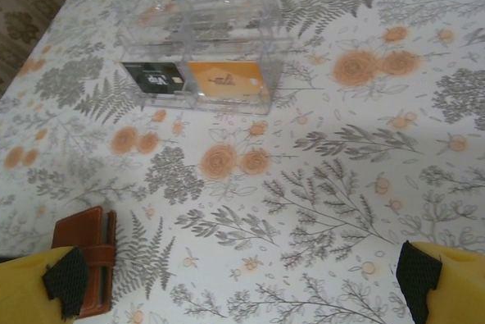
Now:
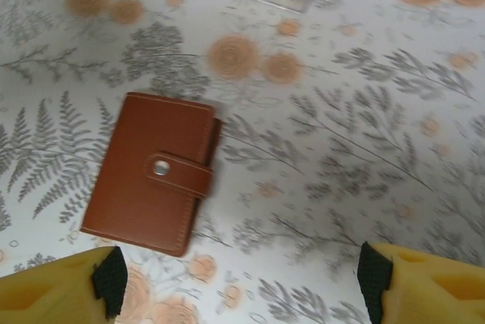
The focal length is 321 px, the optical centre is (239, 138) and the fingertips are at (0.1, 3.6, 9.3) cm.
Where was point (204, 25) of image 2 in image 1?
[198, 142]
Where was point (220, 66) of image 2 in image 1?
[210, 170]
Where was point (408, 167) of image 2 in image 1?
[368, 226]
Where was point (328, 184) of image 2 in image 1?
[300, 251]
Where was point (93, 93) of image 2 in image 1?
[128, 208]
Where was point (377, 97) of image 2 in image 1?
[332, 168]
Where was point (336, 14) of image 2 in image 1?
[292, 109]
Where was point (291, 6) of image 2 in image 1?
[258, 112]
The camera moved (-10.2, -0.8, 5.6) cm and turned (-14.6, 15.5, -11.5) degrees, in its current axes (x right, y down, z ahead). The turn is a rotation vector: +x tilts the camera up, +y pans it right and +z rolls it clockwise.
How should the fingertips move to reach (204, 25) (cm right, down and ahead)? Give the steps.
Match in image 1: (198, 142)
Lens distortion: small
With the camera's turn undone = (198, 142) rotated by (14.6, -15.5, 11.5) degrees = (110, 37)
Shift in x = 110 - 204 = -94 px
Pixels from centre = 110 - 239 = -129 px
Depth = (focal length * move right - pixels from centre * move ahead) / shift = (321 * (-10.2) - (-129) * 5.6) / (-94) = (-3274.2 - (-722.4)) / (-94) = -2551.8 / (-94) = 27.1 cm
Right of the camera = (x - centre x) * depth / focal length = (204 - 239) * 27.1 / 321 = -3.0 cm
Down from the camera = (y - centre y) * depth / focal length = (25 - 138) * 27.1 / 321 = -9.5 cm
From the fingertips = (right, down, depth) - fingertips = (-3.0, -9.5, 27.1) - (0.1, 3.6, 9.3) = (-3.1, -13.1, 17.8) cm
Would the fingertips close on that exact spot? no
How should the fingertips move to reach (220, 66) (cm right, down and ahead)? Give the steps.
Match in image 1: (210, 170)
Lens distortion: small
With the camera's turn undone = (210, 170) rotated by (14.6, -15.5, 11.5) degrees = (119, 71)
Shift in x = 119 - 220 = -101 px
Pixels from centre = 119 - 239 = -120 px
Depth = (focal length * move right - pixels from centre * move ahead) / shift = (321 * (-10.2) - (-120) * 5.6) / (-101) = (-3274.2 - (-672)) / (-101) = -2602.2 / (-101) = 25.8 cm
Right of the camera = (x - centre x) * depth / focal length = (220 - 239) * 25.8 / 321 = -1.5 cm
Down from the camera = (y - centre y) * depth / focal length = (66 - 138) * 25.8 / 321 = -5.8 cm
From the fingertips = (right, down, depth) - fingertips = (-1.5, -5.8, 25.8) - (0.1, 3.6, 9.3) = (-1.6, -9.4, 16.5) cm
Would the fingertips close on that exact spot? no
